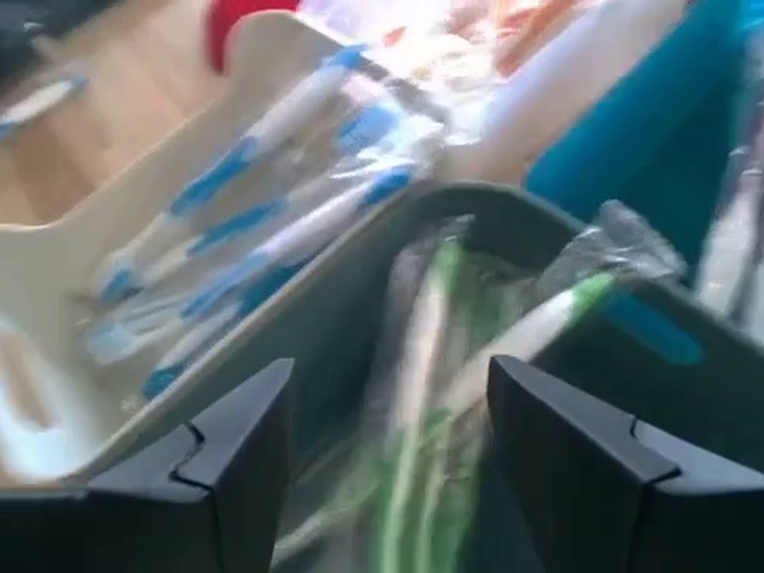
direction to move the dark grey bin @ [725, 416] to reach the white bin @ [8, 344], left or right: left
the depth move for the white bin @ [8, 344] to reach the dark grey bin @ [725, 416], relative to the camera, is closer
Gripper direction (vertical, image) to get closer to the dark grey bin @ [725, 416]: down.
